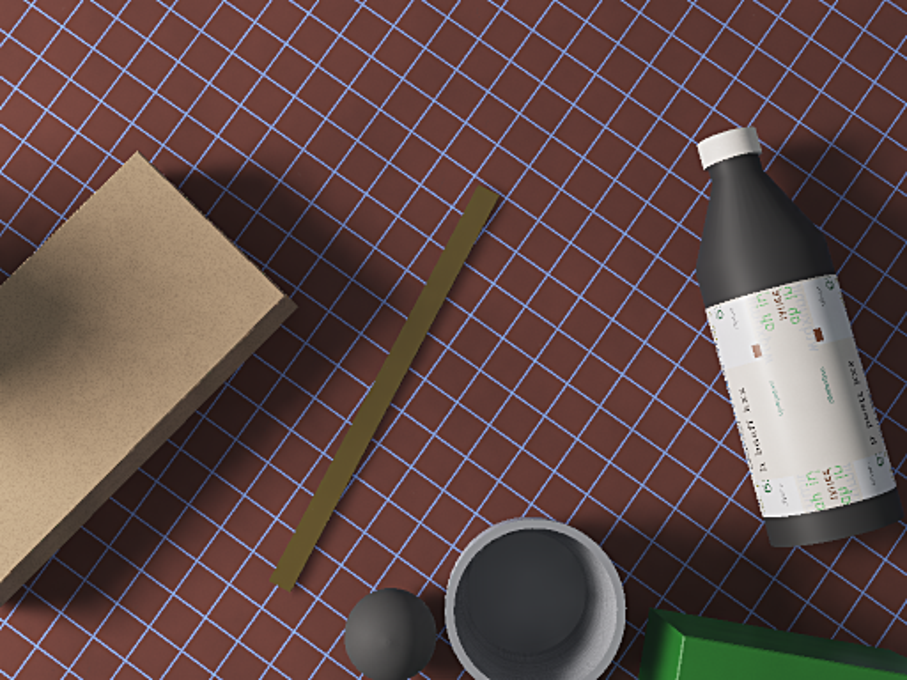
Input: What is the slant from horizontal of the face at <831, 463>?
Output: around 5 degrees
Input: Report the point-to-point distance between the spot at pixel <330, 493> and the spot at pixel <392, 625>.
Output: around 0.082m
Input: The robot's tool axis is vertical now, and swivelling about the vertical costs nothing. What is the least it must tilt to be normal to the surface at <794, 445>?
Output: around 30 degrees
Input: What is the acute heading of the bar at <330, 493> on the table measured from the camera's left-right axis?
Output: around 62 degrees
